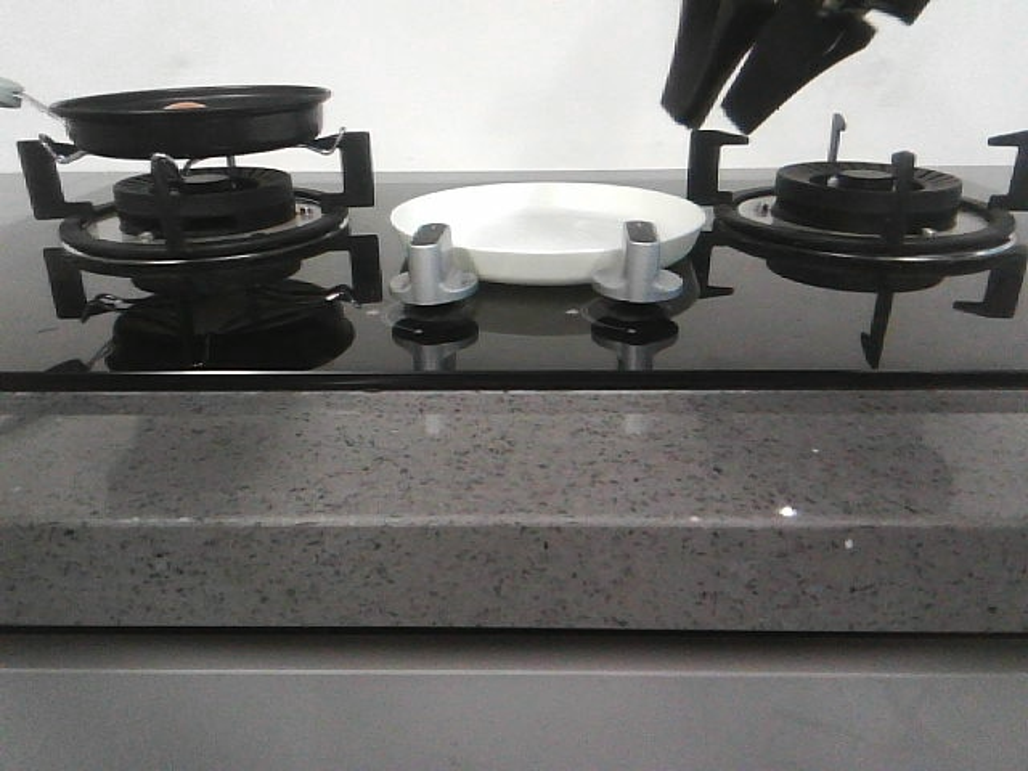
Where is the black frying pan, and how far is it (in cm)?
(177, 121), 43.3 cm
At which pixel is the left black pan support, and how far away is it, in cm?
(42, 158), 50.1 cm
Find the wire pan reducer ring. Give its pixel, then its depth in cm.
(336, 143), 51.7 cm
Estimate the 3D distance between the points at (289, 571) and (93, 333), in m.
0.742
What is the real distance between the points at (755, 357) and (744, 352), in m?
0.014
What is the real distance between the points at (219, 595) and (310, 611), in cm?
2.8
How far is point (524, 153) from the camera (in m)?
0.779
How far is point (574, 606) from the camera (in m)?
0.243
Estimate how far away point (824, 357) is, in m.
0.856
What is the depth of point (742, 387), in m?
0.307
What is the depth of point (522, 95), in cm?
76.0
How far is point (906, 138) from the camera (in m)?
0.767
